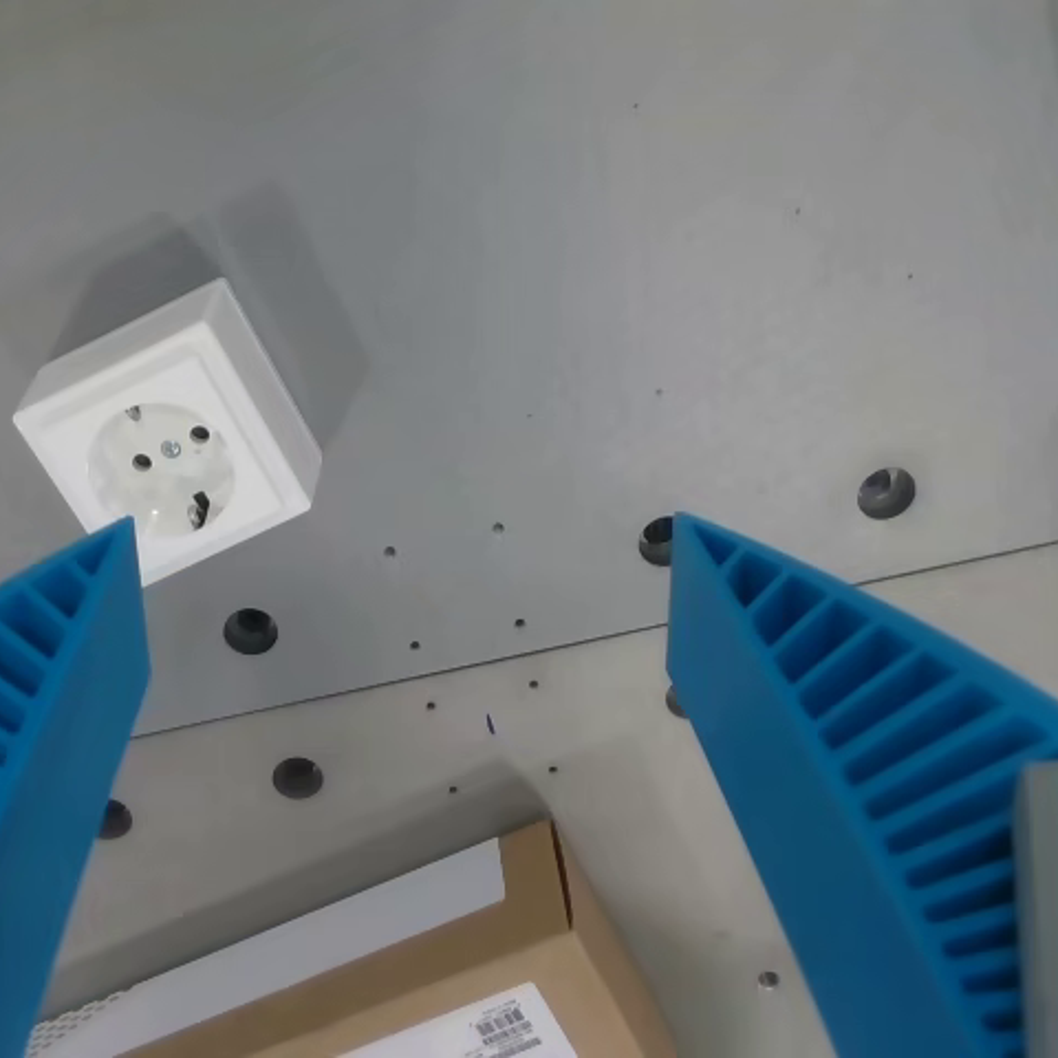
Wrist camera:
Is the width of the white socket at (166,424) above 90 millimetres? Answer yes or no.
No
